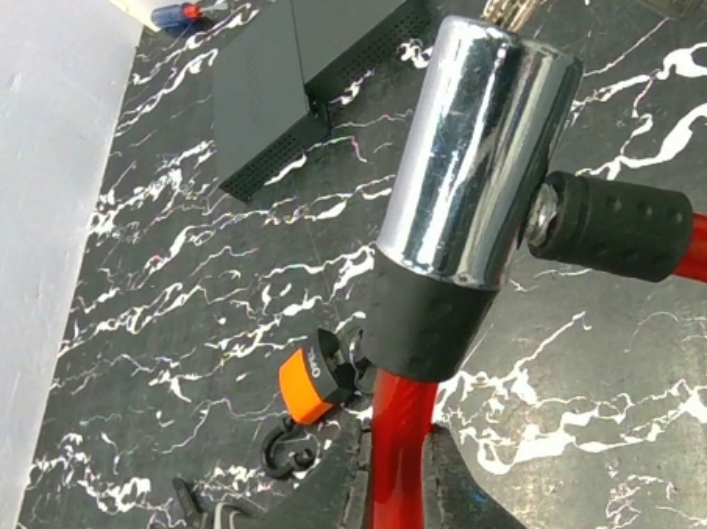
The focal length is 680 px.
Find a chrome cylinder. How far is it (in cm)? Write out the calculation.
Location: (501, 80)
Edges: (429, 276), (516, 35)
Size in the image = sqrt((516 - 429)**2 + (276 - 35)**2) = 256 px
Physical size ~ 3.8 cm
Depth = focal length * physical size / size in the image = 680 * 3.8 / 256 = 10.1 cm
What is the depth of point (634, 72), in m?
0.358
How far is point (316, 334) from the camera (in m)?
0.410
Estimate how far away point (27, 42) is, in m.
0.702
